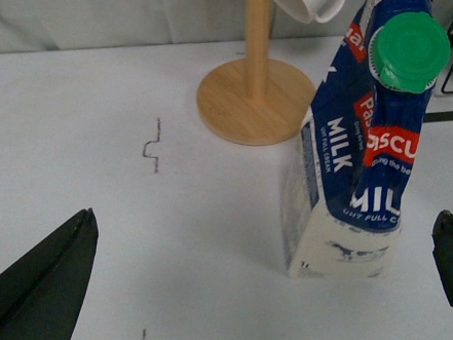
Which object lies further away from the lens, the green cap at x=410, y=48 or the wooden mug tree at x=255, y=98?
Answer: wooden mug tree
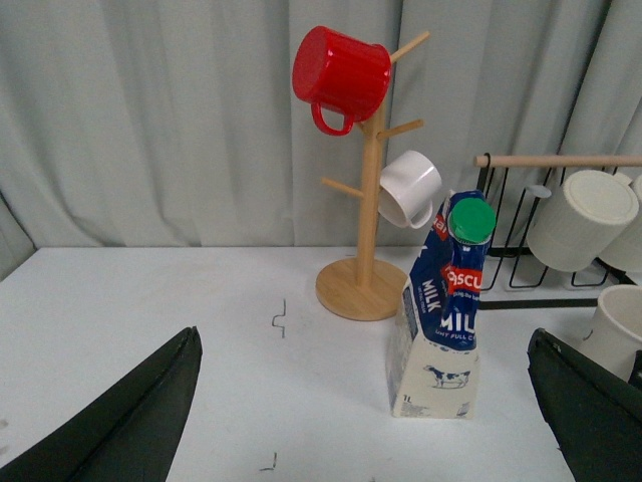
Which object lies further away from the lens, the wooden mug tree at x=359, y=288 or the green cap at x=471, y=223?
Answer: wooden mug tree
